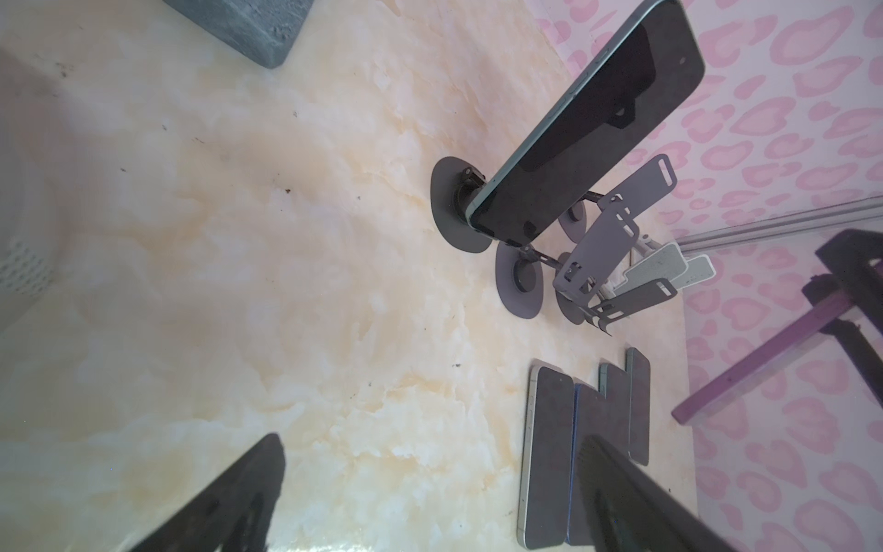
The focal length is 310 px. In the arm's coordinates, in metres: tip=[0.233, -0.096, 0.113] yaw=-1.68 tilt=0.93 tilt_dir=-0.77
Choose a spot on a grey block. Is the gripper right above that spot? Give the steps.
Grey block: at (259, 25)
Going straight down, the gripper lands at: (304, 407)
Offset right in the picture ≈ -0.048 m
Offset up in the picture ≈ 0.184 m
Picture right, in the arm's axes = (cos(yaw), sin(yaw)) = (cos(-1.68), sin(-1.68)) = (-0.109, -0.994)
Picture up, in the arm's axes = (-sin(yaw), cos(yaw)) = (0.994, -0.109)
Move = offset right × picture right + offset up × picture up = -0.048 × (-0.109, -0.994) + 0.184 × (0.994, -0.109) = (0.188, 0.028) m
Target = tip + move = (0.233, -0.096) + (0.188, 0.028) = (0.421, -0.068) m
Length of the move = √(0.188² + 0.028²) = 0.190 m
Lined up (within 0.02 m)? 0.190 ≥ 0.02, so no
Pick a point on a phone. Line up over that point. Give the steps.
Phone: at (642, 75)
Going straight down, the gripper lands at: (304, 407)
Offset right in the picture ≈ 0.114 m
Offset up in the picture ≈ 0.164 m
Picture right, in the arm's axes = (cos(yaw), sin(yaw)) = (cos(-1.68), sin(-1.68)) = (-0.109, -0.994)
Picture up, in the arm's axes = (-sin(yaw), cos(yaw)) = (0.994, -0.109)
Move = offset right × picture right + offset up × picture up = 0.114 × (-0.109, -0.994) + 0.164 × (0.994, -0.109) = (0.151, -0.131) m
Target = tip + move = (0.233, -0.096) + (0.151, -0.131) = (0.384, -0.227) m
Length of the move = √(0.151² + (-0.131)²) = 0.200 m
Lined up to begin with (within 0.02 m)? 0.200 ≥ 0.02, so no
